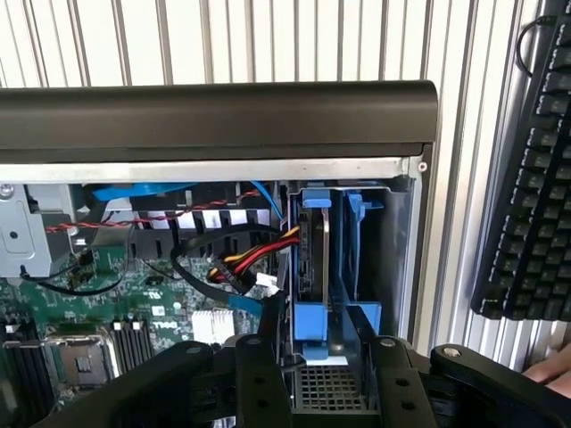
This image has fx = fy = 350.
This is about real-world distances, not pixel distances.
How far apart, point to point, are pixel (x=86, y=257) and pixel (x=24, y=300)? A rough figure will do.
100mm

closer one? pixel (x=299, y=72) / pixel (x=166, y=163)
pixel (x=166, y=163)

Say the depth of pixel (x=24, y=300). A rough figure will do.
376mm

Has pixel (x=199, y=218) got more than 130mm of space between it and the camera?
yes

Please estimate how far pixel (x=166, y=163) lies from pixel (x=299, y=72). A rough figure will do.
196mm

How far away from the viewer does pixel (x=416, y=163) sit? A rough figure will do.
182mm

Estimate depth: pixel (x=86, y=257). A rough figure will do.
351mm

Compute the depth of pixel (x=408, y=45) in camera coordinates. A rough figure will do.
320mm

